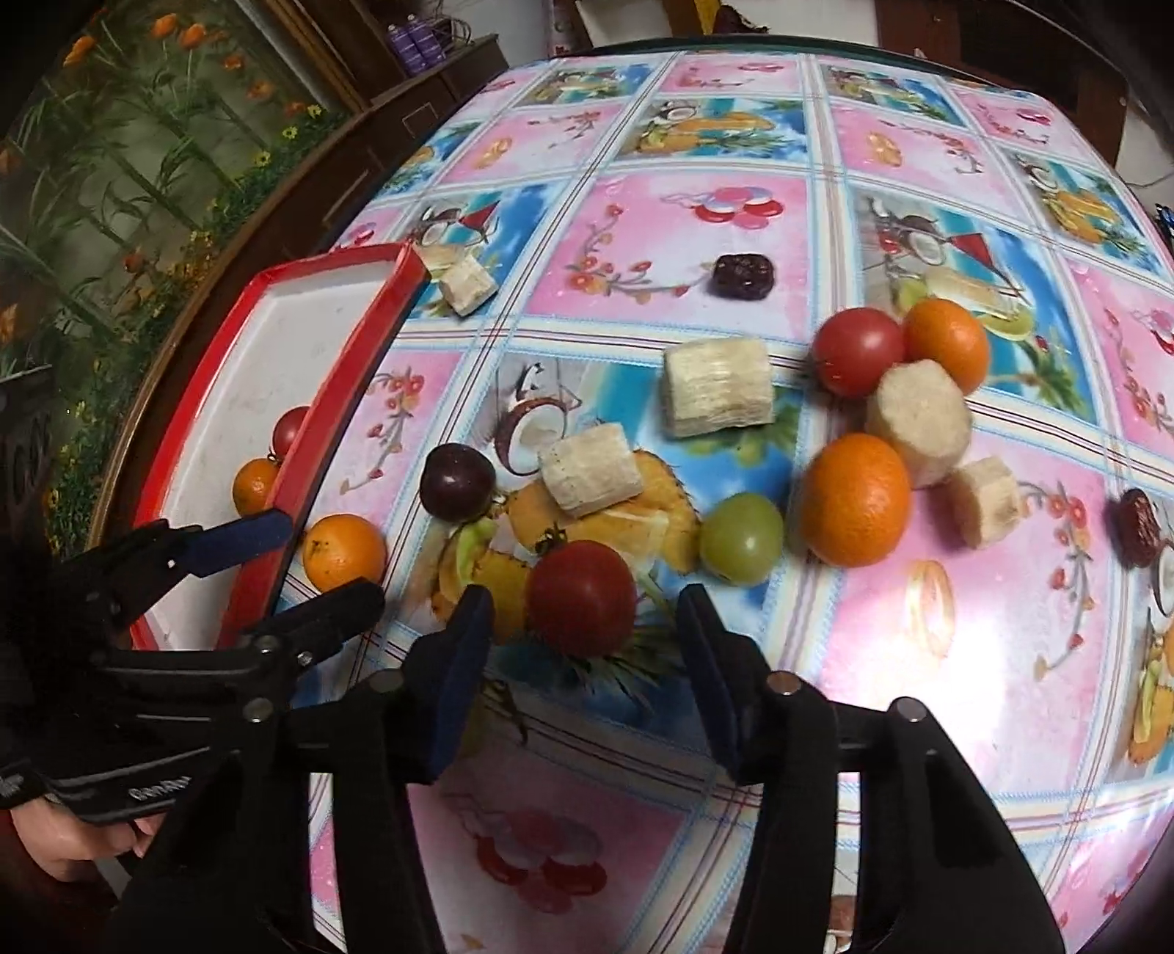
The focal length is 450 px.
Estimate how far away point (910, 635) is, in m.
0.101
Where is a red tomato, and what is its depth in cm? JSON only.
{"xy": [582, 596], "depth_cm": 11.3}
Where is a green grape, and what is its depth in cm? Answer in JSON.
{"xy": [742, 538], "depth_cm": 11.1}
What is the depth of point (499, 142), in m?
0.295
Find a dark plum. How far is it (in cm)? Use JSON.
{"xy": [457, 481], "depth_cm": 14.6}
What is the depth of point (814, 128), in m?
0.198
